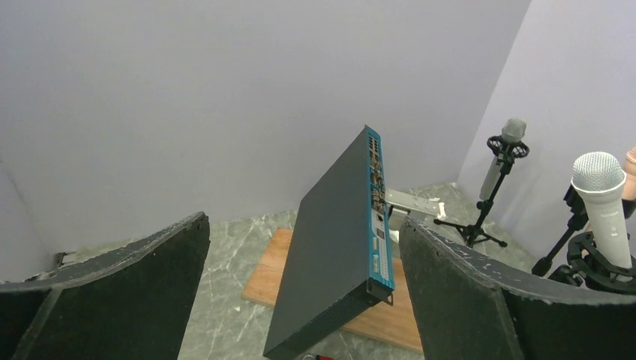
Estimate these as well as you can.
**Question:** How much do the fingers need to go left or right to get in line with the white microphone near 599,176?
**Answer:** 0.328m right or so.

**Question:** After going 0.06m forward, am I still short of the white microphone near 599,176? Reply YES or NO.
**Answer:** YES

